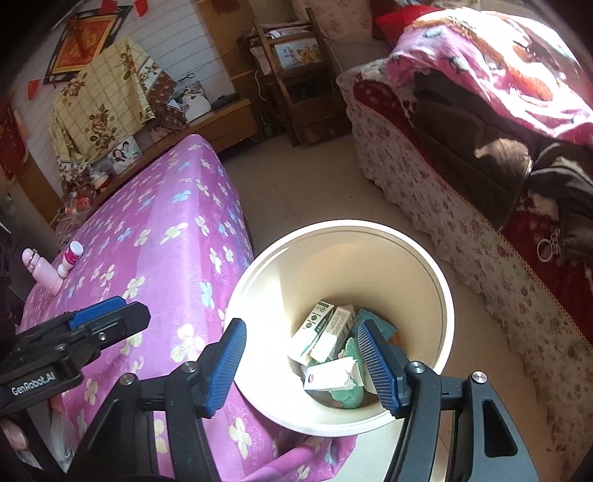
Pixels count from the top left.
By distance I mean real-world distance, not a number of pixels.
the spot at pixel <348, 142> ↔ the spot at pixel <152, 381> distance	55 inches
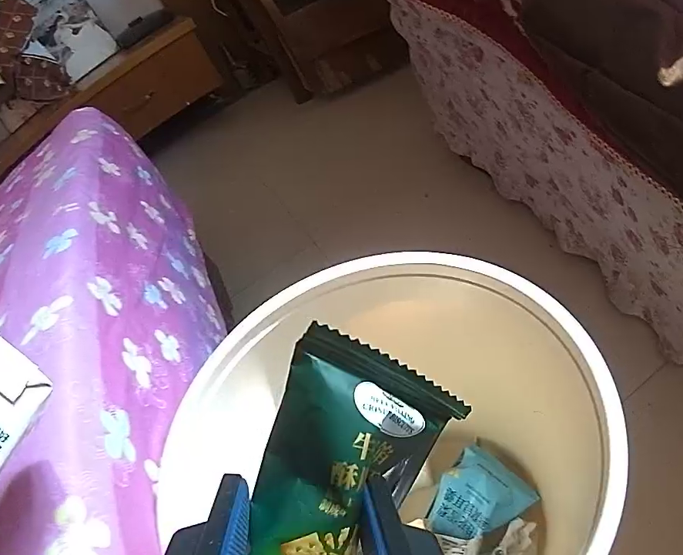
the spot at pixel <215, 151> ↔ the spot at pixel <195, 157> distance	3 inches
